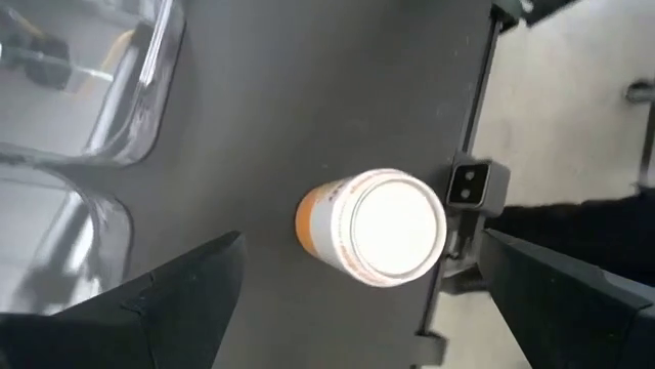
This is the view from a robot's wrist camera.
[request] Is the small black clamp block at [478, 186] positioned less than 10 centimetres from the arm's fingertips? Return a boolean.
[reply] False
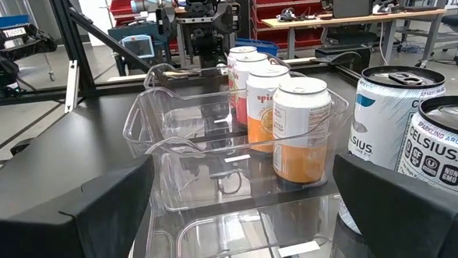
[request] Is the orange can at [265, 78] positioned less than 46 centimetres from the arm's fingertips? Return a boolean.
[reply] True
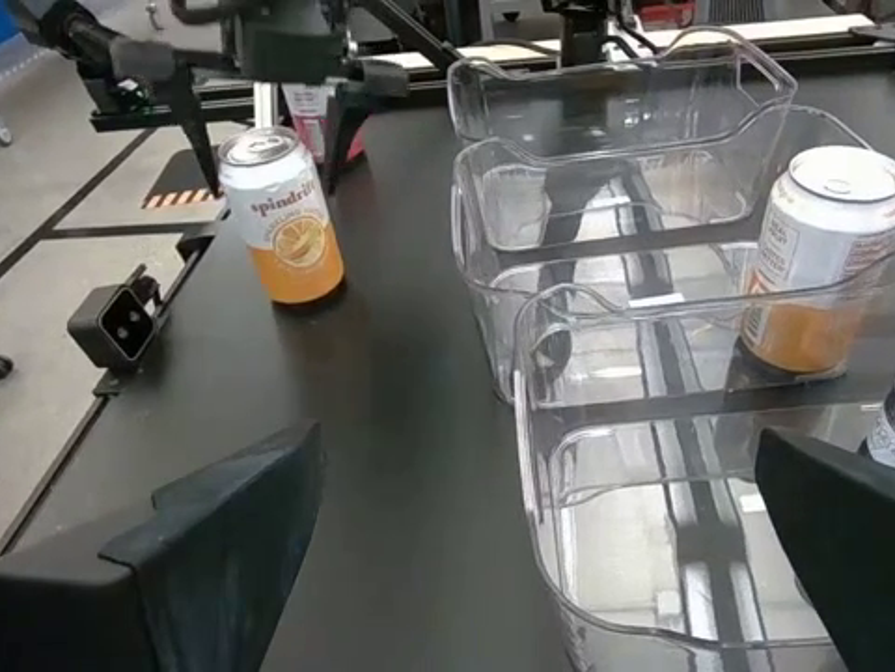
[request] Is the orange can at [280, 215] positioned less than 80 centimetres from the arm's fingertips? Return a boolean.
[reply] True
